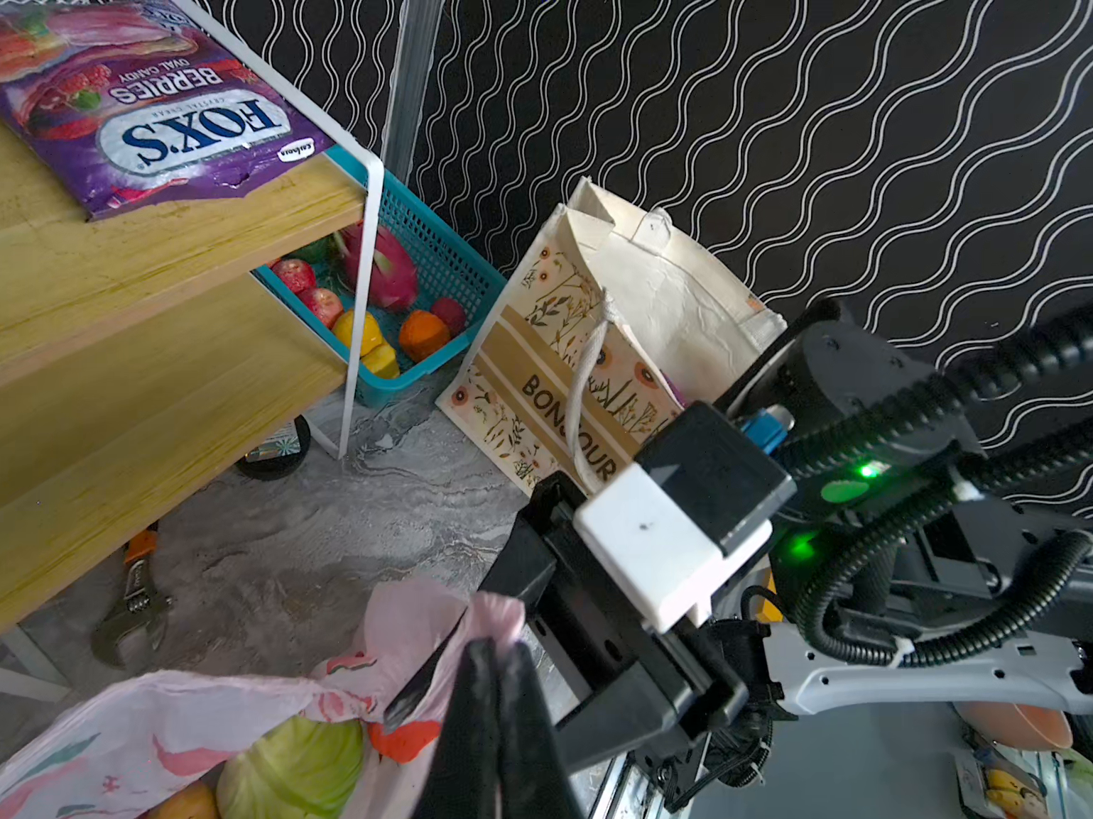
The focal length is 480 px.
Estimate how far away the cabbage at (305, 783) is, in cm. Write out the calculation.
Physical size ≈ 9.4 cm
Edge pixels: (218, 783), (355, 783)
Size in pixels = 355 − 218 = 137 px
Depth = focal length × physical size ÷ size in pixels = 480 × 9.4 ÷ 137 = 32.9 cm
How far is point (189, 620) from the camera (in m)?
0.43
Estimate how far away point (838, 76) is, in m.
0.43
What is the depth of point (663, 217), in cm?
51.2
